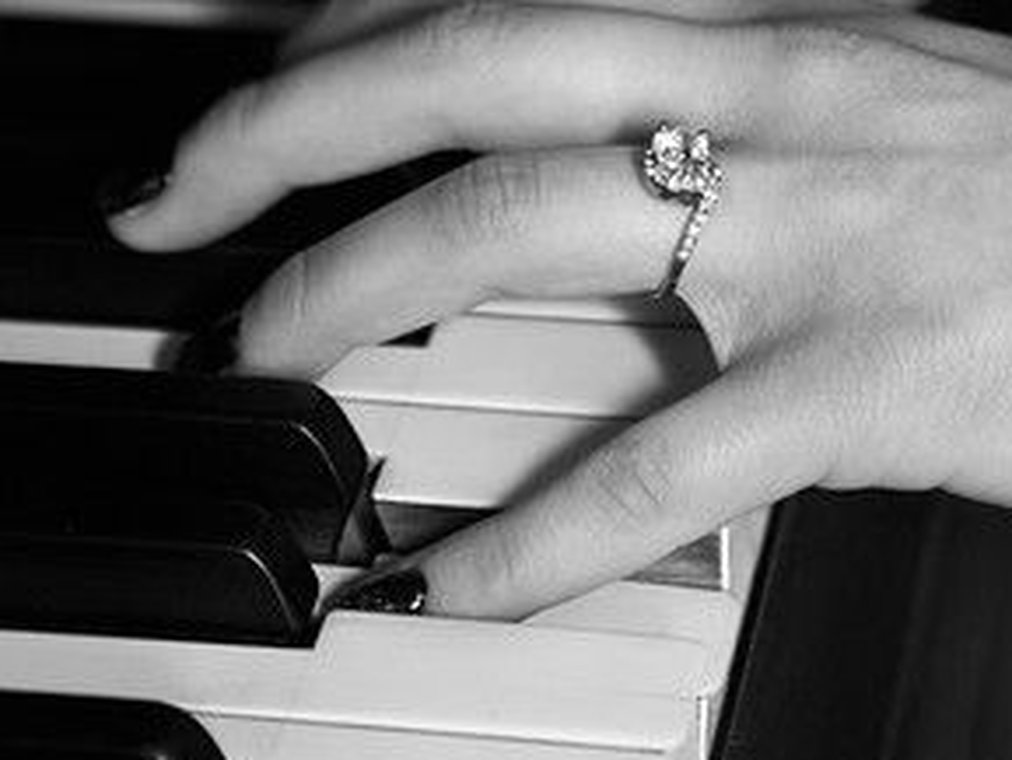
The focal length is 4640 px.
The silver ring @ column 684, row 183 lies at roughly 55.1 cm from the camera.
Measured point to point, the white piano key @ column 625, row 618 and the silver ring @ column 684, row 183 are 5.1 cm apart.
